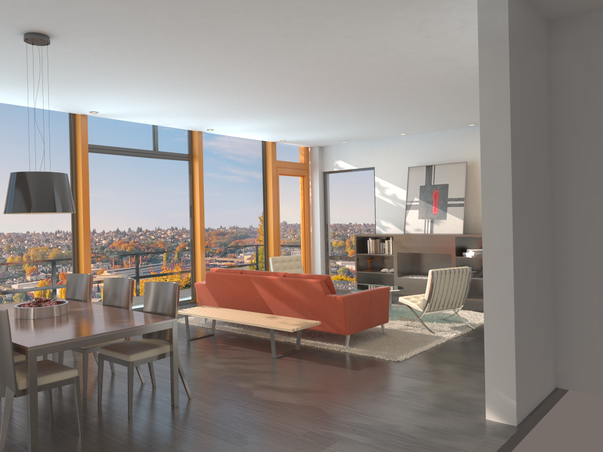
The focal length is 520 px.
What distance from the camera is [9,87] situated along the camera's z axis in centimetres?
624

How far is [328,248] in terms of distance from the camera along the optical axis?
1202 cm

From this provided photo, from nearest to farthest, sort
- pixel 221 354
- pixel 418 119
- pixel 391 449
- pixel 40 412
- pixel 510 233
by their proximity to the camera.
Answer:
pixel 391 449 < pixel 510 233 < pixel 40 412 < pixel 221 354 < pixel 418 119

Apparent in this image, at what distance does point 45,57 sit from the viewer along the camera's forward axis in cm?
513

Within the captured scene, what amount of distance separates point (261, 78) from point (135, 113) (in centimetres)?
274

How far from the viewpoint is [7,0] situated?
382 centimetres

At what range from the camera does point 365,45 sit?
4973 mm

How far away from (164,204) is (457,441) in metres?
6.91

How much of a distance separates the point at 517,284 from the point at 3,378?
3550mm

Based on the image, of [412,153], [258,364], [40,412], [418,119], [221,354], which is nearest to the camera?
[40,412]

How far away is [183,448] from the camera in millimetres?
3461

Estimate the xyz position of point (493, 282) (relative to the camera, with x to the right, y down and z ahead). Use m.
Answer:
(1.39, 0.44, 3.78)

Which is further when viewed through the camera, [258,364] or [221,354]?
[221,354]

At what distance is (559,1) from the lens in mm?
4052

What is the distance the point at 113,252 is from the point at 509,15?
682 cm

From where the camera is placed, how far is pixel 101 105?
285 inches

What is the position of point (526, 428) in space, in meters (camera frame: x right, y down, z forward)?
(1.62, 1.49, 3.77)

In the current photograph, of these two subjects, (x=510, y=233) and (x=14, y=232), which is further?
(x=14, y=232)

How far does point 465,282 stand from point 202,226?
4.88 meters

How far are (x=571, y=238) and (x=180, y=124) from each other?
6.44m

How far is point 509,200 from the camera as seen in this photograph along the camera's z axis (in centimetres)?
370

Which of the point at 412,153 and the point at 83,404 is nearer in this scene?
the point at 83,404

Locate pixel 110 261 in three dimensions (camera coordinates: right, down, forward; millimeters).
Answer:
(-3069, 636, 8387)
